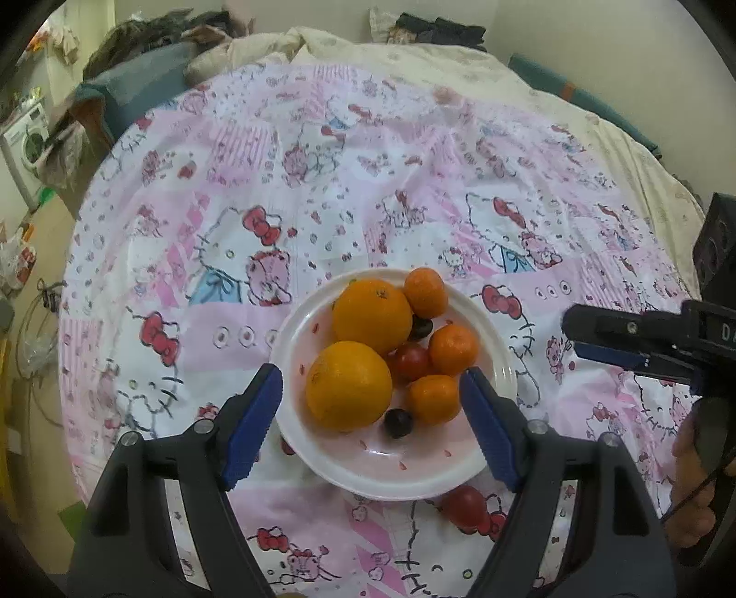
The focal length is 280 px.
Judging from the image, how far is point (477, 470) from point (405, 127) in inches? Answer in a sentence.
The direct distance between point (477, 470) and point (405, 127) works out to 19.0 in.
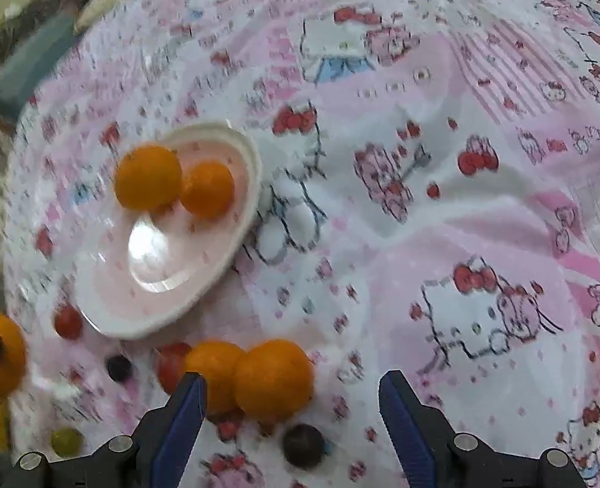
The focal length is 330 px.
Judging from the image, how far is point (183, 139) from point (365, 415) in inches? Answer in a sentence.
The direct distance between point (183, 139) and point (365, 415) works out to 10.8 in.
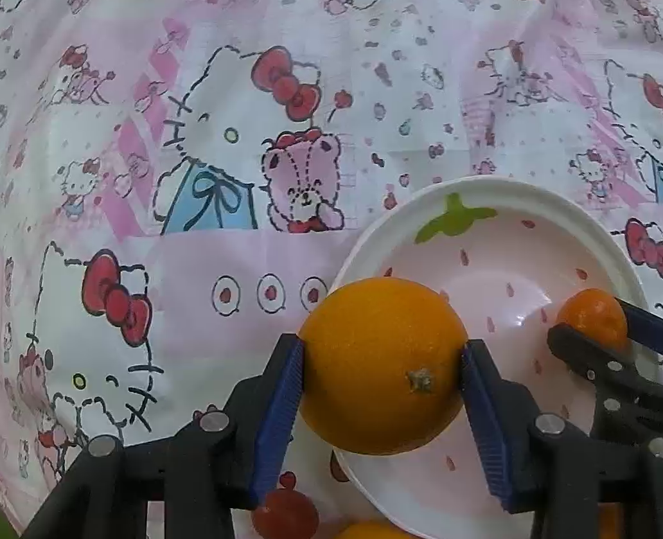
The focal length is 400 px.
Judging from the image, how far is point (390, 494) from point (359, 139) in inches? Answer in a sentence.
The direct distance between point (390, 494) and point (359, 139) works out to 7.3 in.
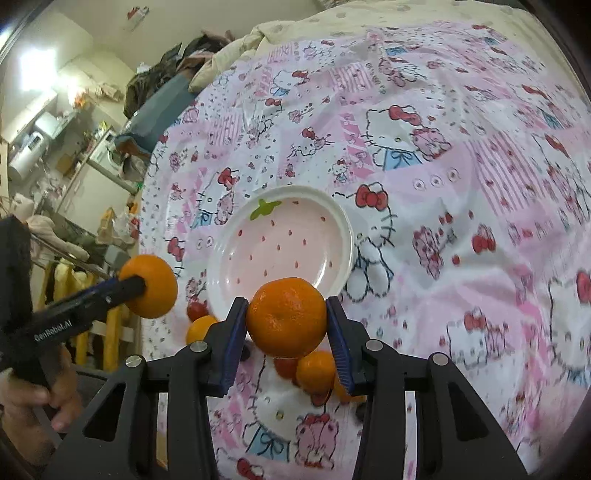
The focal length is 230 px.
Judging from the image, how far is point (264, 435) from point (233, 120) in inches? Answer in a sentence.
The direct distance between point (264, 435) and point (233, 120) works out to 23.6 in.
